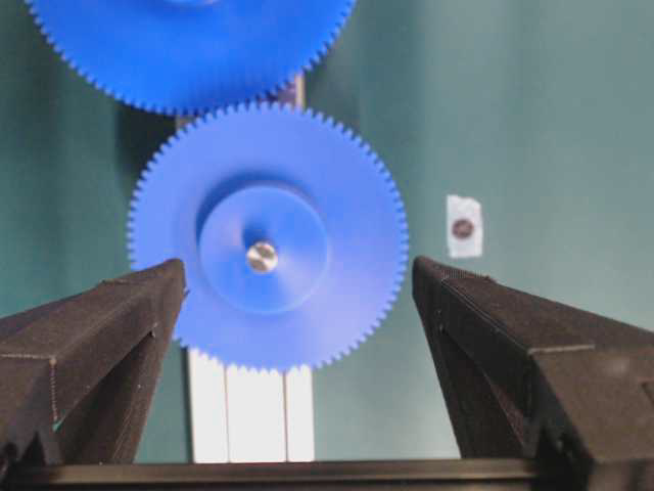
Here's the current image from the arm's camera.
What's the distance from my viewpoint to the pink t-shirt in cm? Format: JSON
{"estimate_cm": null}
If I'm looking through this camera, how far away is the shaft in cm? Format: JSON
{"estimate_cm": 26.8}
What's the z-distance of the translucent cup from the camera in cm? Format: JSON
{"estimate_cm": null}
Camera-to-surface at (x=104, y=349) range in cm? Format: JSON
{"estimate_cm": 11.6}
